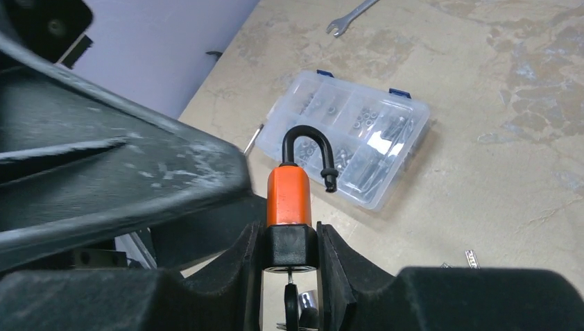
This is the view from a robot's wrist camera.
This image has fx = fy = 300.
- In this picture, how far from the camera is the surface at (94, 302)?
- 1.2 inches.
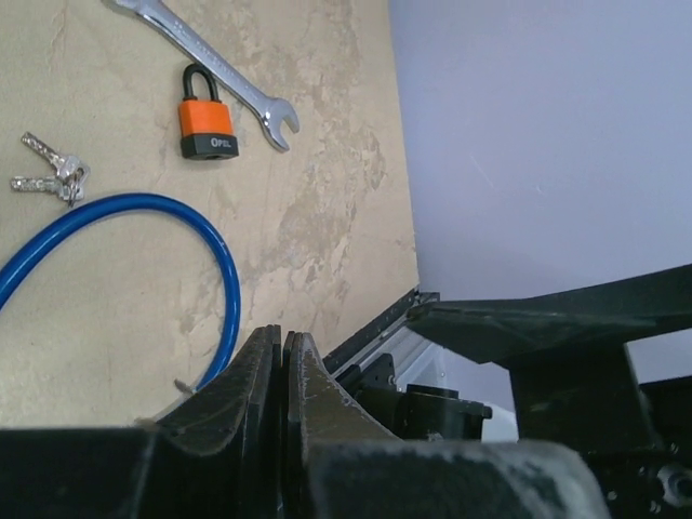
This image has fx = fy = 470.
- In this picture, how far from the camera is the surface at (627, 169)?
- 23.9 inches.
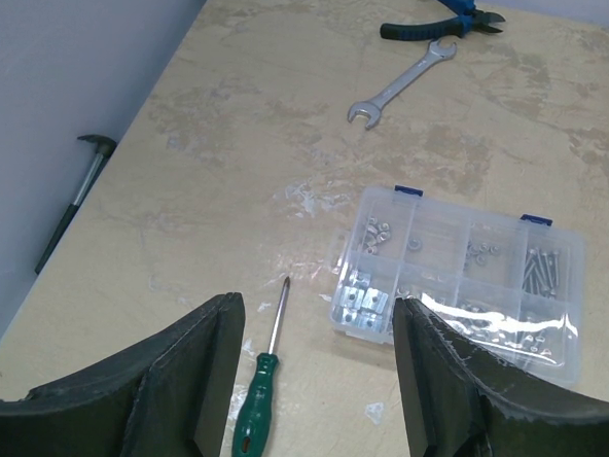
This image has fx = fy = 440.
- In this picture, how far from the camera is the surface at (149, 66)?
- 22.4 inches.
